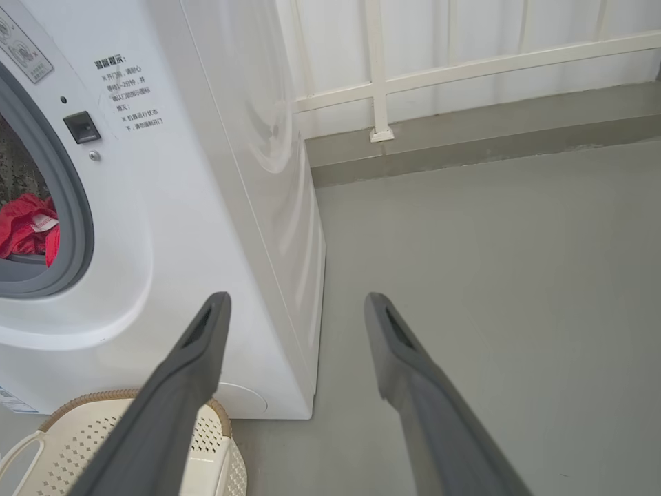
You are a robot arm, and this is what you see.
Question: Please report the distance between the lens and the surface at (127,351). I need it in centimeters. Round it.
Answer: 40 cm

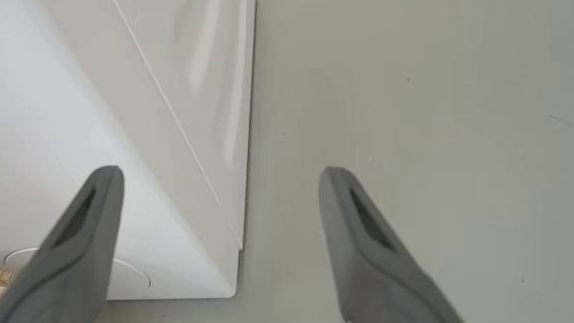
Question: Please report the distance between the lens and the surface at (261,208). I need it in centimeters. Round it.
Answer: 47 cm

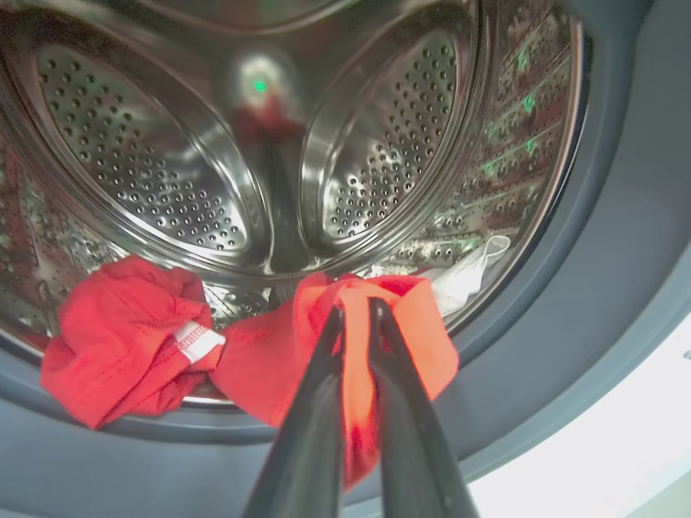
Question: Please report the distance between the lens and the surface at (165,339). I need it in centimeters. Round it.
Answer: 21 cm

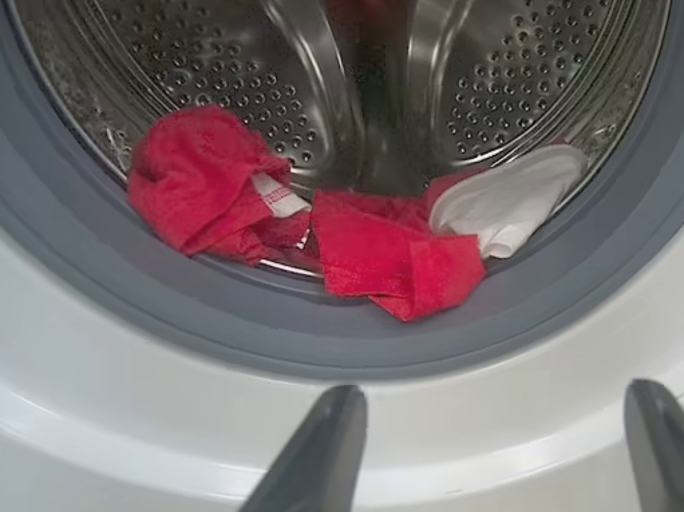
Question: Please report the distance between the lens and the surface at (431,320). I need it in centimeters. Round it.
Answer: 35 cm

